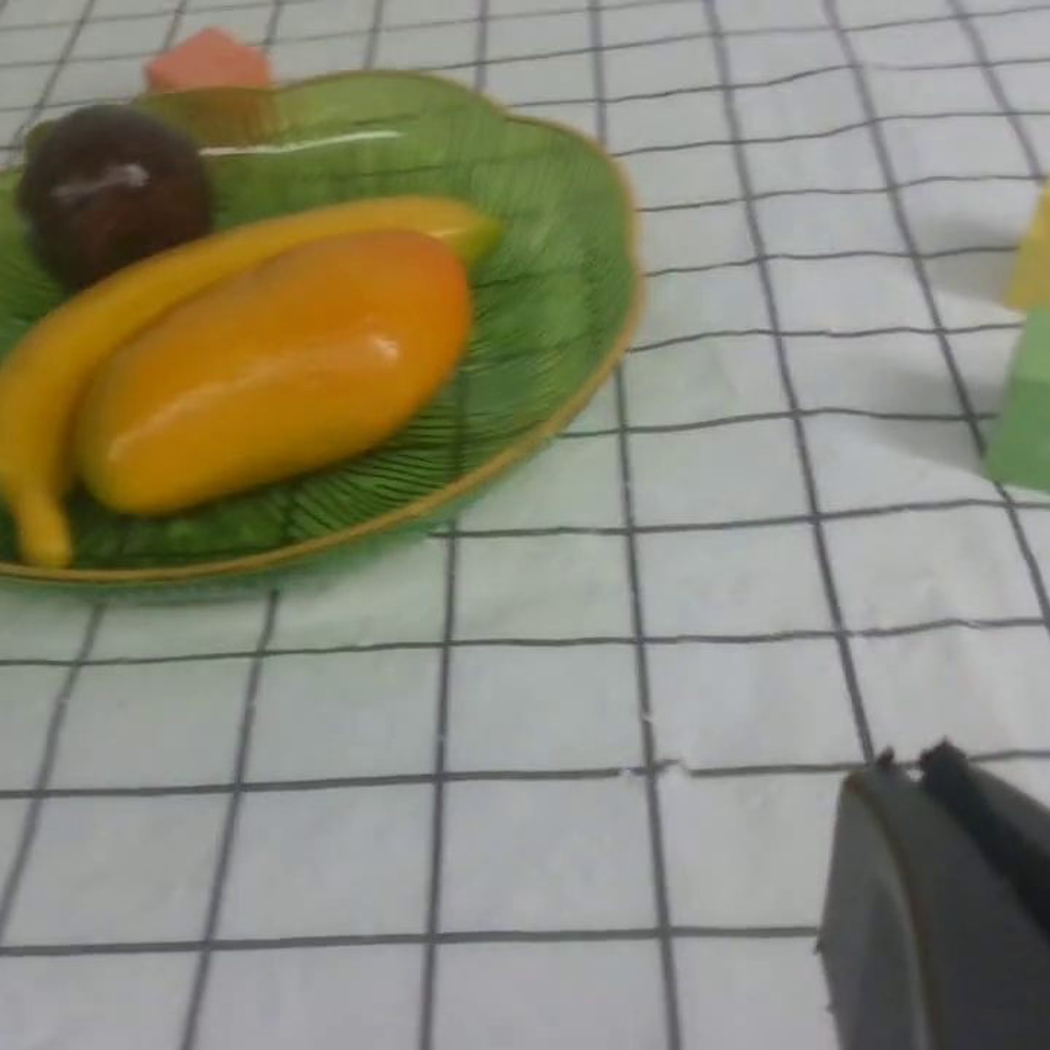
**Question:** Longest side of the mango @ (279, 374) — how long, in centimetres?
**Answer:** about 11.6 cm

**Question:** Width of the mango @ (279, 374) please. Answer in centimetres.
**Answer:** about 5.6 cm

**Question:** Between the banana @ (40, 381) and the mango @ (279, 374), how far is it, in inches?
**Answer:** about 2.8 in

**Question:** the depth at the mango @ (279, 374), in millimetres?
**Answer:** about 344 mm

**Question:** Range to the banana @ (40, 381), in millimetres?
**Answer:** about 367 mm

